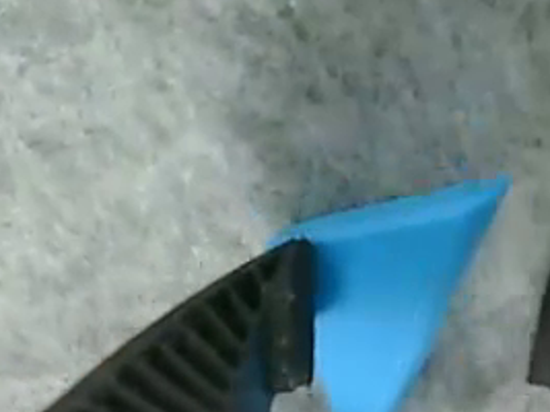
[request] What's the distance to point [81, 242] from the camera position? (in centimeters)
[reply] Looks like 14.0cm.
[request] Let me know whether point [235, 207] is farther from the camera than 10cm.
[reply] Yep
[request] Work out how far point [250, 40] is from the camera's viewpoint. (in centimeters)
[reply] Estimated at 12.3cm.
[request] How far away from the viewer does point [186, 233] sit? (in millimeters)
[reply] It's roughly 136mm from the lens.
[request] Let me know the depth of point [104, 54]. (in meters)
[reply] 0.129m, roughly.
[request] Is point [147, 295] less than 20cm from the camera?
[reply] Yep
